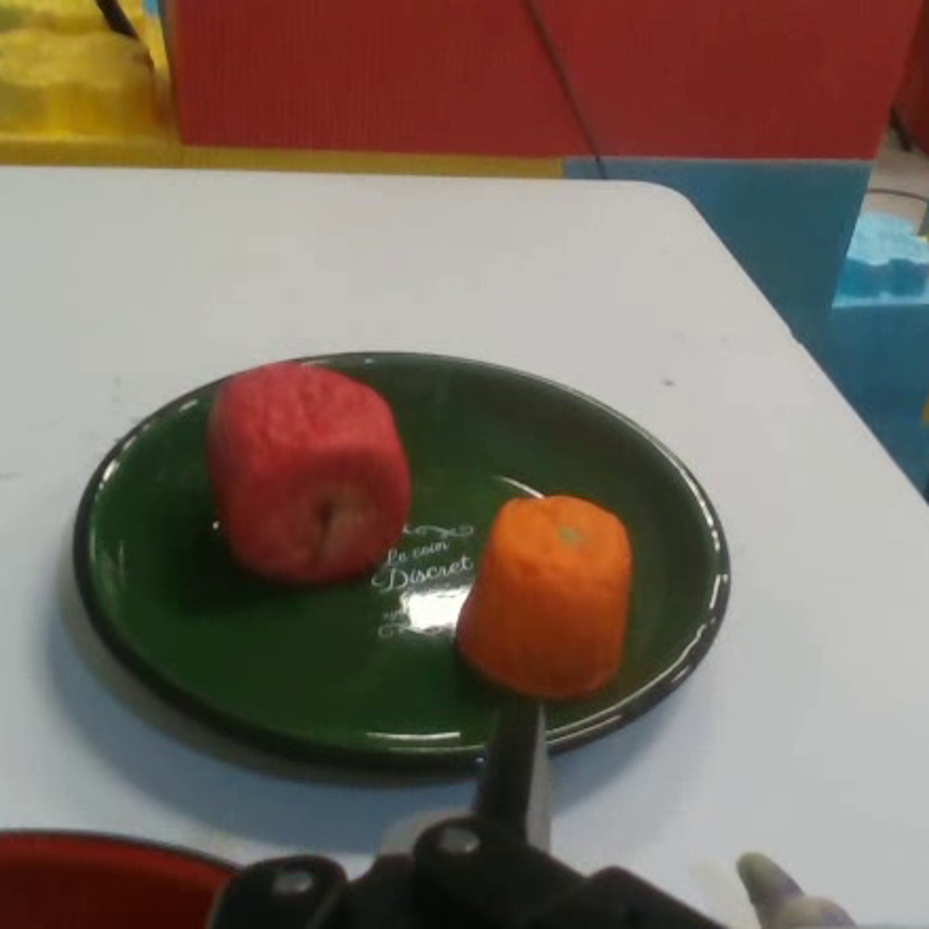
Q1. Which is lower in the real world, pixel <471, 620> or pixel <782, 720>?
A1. pixel <782, 720>

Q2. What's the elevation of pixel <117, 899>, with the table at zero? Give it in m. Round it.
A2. roughly 0.03 metres

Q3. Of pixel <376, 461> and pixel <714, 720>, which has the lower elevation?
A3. pixel <714, 720>

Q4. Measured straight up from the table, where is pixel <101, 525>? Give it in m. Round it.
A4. roughly 0.03 metres

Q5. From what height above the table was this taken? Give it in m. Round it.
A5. roughly 0.31 metres

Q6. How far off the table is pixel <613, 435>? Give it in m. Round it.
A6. roughly 0.03 metres

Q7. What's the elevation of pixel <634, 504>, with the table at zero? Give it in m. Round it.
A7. roughly 0.02 metres

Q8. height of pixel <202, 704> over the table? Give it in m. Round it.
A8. roughly 0.03 metres

